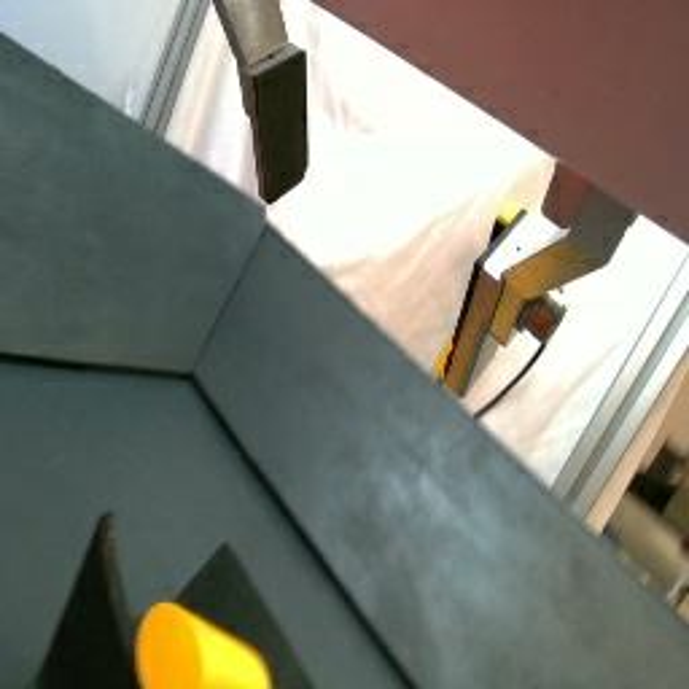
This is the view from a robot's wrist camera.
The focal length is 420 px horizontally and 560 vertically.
From this vantage point, how far off is pixel (197, 135)? 0.883 m
What's the distance from my viewpoint to pixel (518, 625)? 0.355 m
How far do you reckon pixel (197, 135) is from pixel (351, 378)? 0.620 m
